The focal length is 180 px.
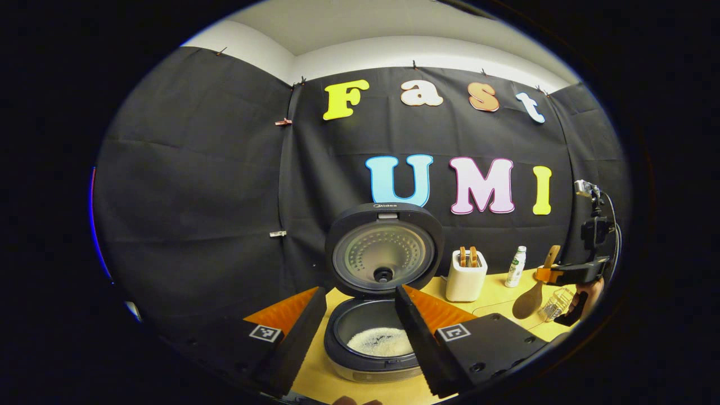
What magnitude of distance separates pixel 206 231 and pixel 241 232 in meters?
0.191

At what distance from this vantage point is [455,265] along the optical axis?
1.724 feet

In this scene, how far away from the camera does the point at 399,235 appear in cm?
32.3

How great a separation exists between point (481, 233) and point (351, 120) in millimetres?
949

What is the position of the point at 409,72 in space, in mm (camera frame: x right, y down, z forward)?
(302, -913, 784)

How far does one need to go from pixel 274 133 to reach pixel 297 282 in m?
1.020

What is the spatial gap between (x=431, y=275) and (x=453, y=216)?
527mm

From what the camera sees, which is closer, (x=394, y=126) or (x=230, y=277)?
(x=230, y=277)

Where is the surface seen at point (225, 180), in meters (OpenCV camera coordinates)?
(-0.598, -0.119, 0.633)

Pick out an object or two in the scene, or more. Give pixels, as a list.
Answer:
- open cooker (374, 343)

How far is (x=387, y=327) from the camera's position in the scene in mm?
355

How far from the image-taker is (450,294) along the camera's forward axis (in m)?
0.511

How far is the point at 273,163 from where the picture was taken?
0.904m

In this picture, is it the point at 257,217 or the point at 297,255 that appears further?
the point at 297,255

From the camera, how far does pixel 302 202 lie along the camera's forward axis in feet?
3.157

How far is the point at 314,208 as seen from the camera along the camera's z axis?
3.114 feet

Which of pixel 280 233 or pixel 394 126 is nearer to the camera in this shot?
pixel 394 126

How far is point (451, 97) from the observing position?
0.734 meters
